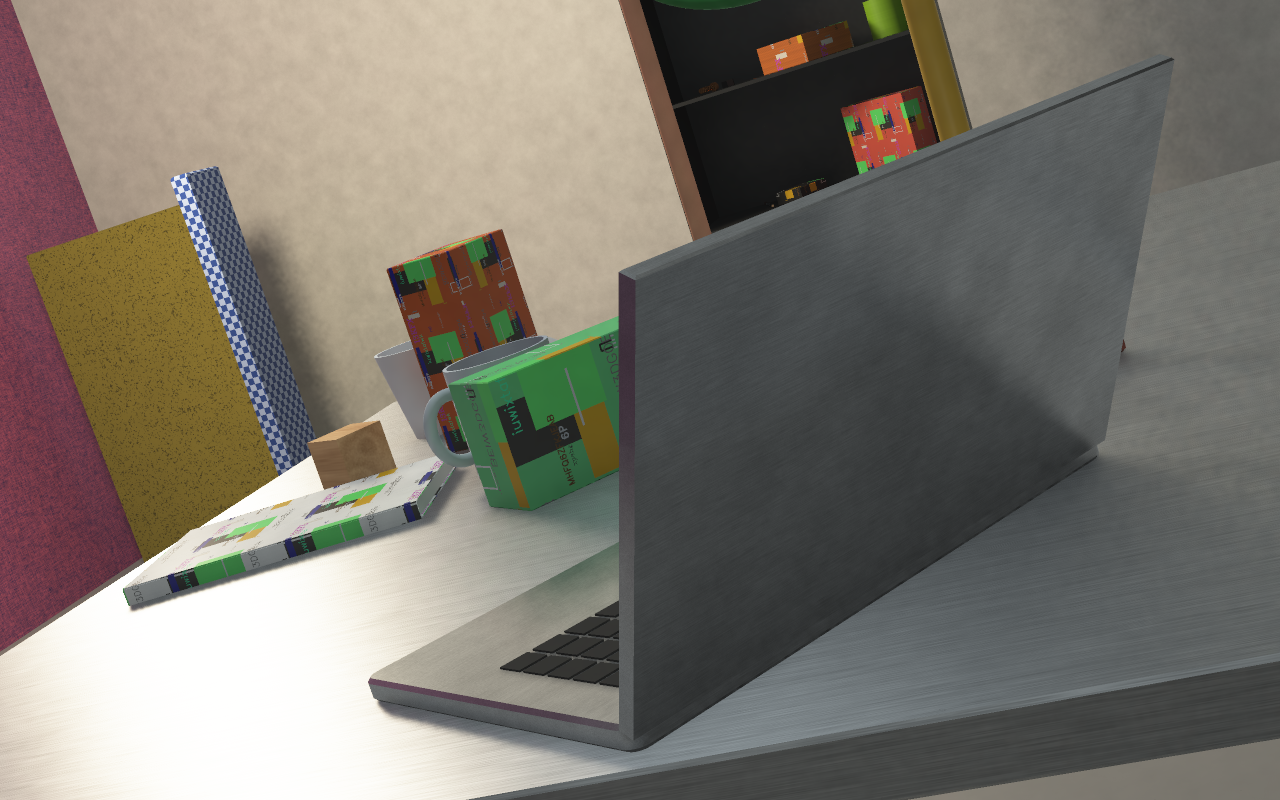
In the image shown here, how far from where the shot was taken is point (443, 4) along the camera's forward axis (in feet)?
15.475

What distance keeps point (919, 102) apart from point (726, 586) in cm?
276.8

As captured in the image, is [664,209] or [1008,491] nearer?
[1008,491]

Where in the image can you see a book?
(293, 528)

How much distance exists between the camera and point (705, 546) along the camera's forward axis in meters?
0.589

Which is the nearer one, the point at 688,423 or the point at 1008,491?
the point at 688,423

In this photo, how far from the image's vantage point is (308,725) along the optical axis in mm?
771

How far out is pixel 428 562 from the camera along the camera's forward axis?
3.332 ft

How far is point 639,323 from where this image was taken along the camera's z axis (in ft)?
1.692

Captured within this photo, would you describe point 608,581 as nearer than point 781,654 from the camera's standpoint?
No

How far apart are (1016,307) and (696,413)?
0.633ft

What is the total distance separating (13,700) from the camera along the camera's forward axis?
1005 millimetres

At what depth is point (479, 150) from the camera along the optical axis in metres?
4.802

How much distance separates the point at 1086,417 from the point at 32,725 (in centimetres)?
61.7

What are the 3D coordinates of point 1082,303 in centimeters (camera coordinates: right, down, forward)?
(19.9, -4.3, 72.0)

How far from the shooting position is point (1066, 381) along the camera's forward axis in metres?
0.738

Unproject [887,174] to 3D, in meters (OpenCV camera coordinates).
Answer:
(0.089, -0.082, 0.579)

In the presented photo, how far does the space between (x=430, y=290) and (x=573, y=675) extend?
69.9 cm
